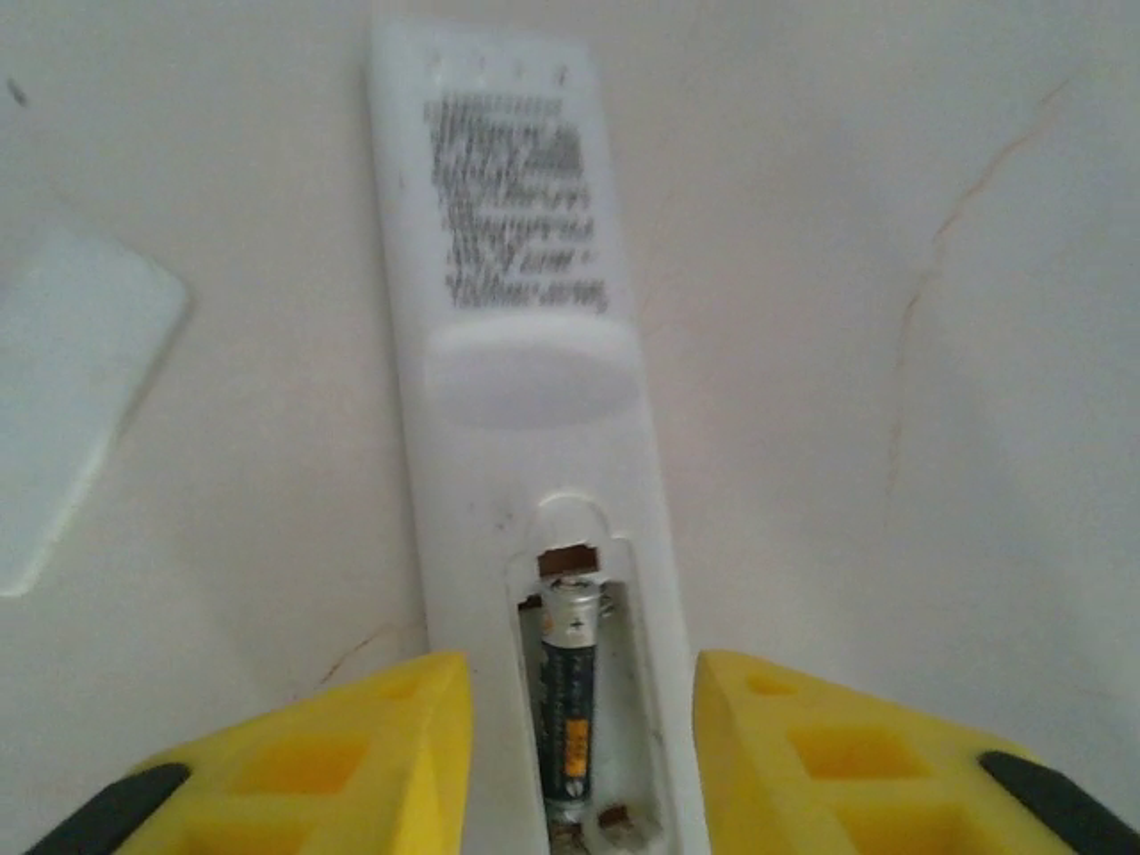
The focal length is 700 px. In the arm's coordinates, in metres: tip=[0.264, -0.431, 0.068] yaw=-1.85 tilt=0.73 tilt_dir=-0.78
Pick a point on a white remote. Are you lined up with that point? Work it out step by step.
White remote: pixel (517, 268)
Spot straight below the gripper: (513, 657)
Offset right in the image ≈ 0.000 m
Offset up in the image ≈ 0.071 m
Image right, in the arm's axes = (cos(yaw), sin(yaw)) = (cos(-1.85), sin(-1.85)) = (-0.276, -0.961)
Image up, in the arm's axes = (-sin(yaw), cos(yaw)) = (0.961, -0.276)
Move = offset right × image right + offset up × image up = 0.000 × (-0.276, -0.961) + 0.071 × (0.961, -0.276) = (0.068, -0.020) m
Goal = tip + move = (0.264, -0.431) + (0.068, -0.020) = (0.332, -0.451) m
Length of the move = √(0.068² + (-0.020)²) = 0.071 m
Lined up (within 0.02 m)? 0.071 ≥ 0.02, so no
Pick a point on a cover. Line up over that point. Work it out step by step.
Cover: pixel (73, 390)
Spot straight below the gripper: (513, 657)
Offset right in the image ≈ -0.072 m
Offset up in the image ≈ 0.046 m
Image right, in the arm's axes = (cos(yaw), sin(yaw)) = (cos(-1.85), sin(-1.85)) = (-0.276, -0.961)
Image up, in the arm's axes = (-sin(yaw), cos(yaw)) = (0.961, -0.276)
Move = offset right × image right + offset up × image up = -0.072 × (-0.276, -0.961) + 0.046 × (0.961, -0.276) = (0.064, 0.056) m
Goal = tip + move = (0.264, -0.431) + (0.064, 0.056) = (0.328, -0.375) m
Length of the move = √(0.064² + 0.056²) = 0.085 m
Already lined up (within 0.02 m)? 0.085 ≥ 0.02, so no
